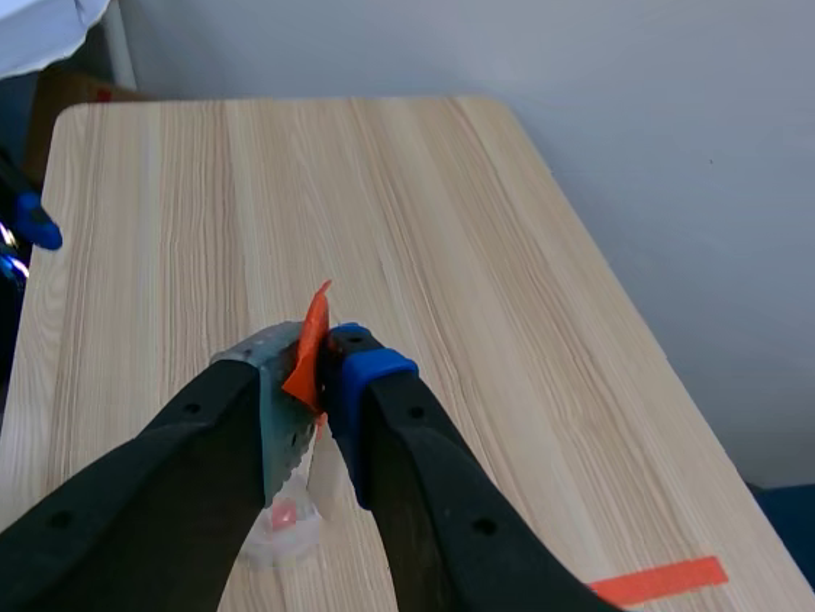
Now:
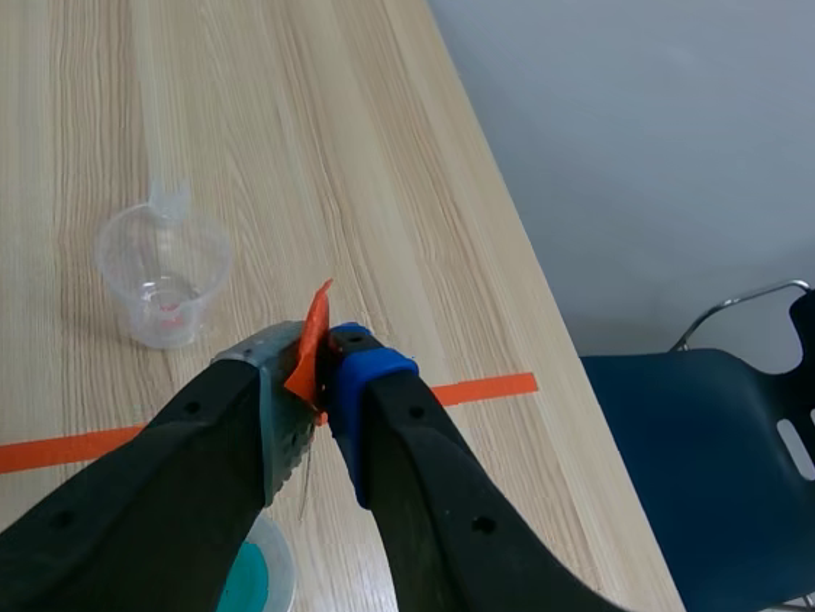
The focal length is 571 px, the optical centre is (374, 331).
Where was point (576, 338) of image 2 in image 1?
[730, 456]
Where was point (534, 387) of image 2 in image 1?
[722, 577]
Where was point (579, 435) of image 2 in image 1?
out of view
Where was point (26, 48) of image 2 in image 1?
[140, 236]
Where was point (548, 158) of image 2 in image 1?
[675, 267]
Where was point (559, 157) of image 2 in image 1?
[687, 265]
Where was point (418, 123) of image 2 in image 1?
[532, 260]
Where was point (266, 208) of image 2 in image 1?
hidden
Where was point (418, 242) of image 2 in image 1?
[550, 399]
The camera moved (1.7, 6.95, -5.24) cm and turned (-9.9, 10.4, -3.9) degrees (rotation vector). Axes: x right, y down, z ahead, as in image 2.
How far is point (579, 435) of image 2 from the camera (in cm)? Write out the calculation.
Match in image 1: out of view, so can't triangulate
Depth by eye: about 54.4 cm
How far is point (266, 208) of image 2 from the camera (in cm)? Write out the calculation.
Match in image 1: hidden, so can't triangulate
Depth by eye: about 55.4 cm
